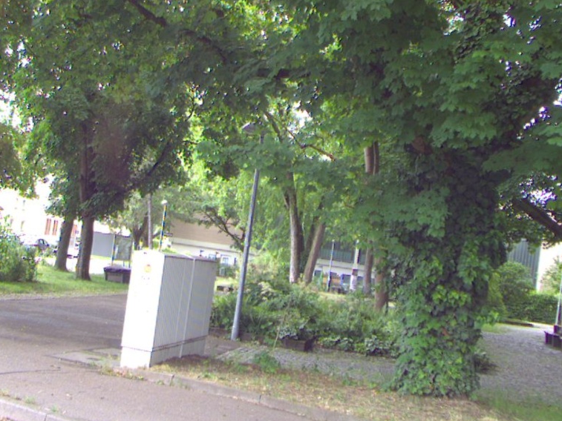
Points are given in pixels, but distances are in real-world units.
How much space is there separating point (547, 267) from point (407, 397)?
62.0 meters

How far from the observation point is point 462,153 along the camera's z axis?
27.5ft

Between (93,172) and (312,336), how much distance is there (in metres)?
14.1

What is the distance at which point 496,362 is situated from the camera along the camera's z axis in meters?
17.4

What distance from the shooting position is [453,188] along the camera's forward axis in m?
8.68

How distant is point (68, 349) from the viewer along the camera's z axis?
959cm

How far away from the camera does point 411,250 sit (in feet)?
29.4

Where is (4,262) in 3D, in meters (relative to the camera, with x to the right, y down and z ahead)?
(-8.00, 1.45, 20.37)

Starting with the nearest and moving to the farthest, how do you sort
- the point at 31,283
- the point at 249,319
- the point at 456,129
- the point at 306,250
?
the point at 456,129 < the point at 249,319 < the point at 31,283 < the point at 306,250

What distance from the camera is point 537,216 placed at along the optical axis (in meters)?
28.5

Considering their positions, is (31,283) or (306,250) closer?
(31,283)

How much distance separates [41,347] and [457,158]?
569cm

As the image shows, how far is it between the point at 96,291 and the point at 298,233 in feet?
69.2

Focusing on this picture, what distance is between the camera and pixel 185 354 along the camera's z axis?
943 cm

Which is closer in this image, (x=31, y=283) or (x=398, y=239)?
(x=398, y=239)

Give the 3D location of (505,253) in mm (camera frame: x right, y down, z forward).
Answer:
(2664, 508, 9147)

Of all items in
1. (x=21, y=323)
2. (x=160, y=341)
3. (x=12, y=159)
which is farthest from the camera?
(x=12, y=159)

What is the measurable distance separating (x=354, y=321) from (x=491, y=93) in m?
11.5

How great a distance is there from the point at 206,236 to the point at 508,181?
64029 millimetres

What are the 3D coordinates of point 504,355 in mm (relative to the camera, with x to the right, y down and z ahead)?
(5835, 3706, 20057)

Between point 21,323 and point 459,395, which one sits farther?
point 21,323

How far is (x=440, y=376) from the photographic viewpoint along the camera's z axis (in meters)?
8.64

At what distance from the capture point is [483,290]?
8827 millimetres
